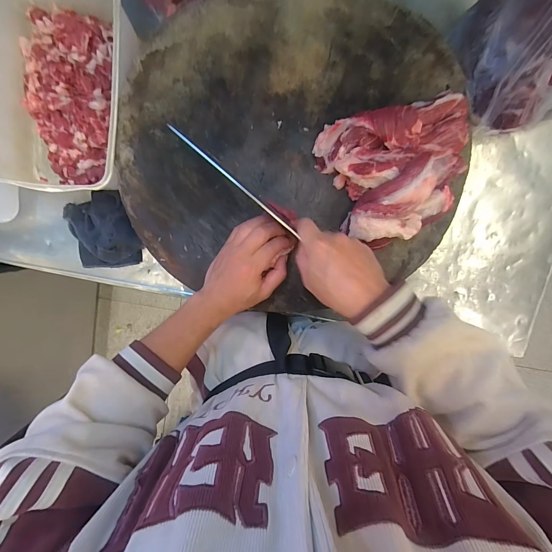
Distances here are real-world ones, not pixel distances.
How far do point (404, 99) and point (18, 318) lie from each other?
0.95 m

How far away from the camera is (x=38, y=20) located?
441mm

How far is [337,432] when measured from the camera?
25.3 centimetres

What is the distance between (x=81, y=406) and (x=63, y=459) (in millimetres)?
57

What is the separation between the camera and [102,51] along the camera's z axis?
1.462 feet

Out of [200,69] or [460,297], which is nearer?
[200,69]

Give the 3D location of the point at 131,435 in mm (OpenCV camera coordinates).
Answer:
(-142, 157, 302)

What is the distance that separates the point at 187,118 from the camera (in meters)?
0.41

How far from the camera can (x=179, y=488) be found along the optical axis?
0.22m

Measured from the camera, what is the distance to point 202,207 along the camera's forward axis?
0.43 m

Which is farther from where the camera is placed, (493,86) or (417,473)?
(493,86)

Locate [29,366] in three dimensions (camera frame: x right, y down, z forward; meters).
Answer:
(-0.652, 0.239, 0.814)

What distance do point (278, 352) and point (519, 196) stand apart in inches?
18.37

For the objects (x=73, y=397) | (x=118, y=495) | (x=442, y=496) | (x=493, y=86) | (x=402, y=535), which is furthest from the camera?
(x=493, y=86)

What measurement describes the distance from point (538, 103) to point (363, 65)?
0.674ft

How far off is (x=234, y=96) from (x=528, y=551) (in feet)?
1.60

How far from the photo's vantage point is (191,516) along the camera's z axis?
0.637ft

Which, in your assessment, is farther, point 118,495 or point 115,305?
point 115,305

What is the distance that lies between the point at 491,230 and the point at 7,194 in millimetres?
772

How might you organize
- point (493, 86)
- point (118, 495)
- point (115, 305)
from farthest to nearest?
point (115, 305) → point (493, 86) → point (118, 495)

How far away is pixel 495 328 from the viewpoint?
54.5cm

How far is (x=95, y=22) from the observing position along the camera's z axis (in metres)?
0.44

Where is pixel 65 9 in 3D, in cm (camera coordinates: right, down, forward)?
(-29.5, -37.3, 43.0)
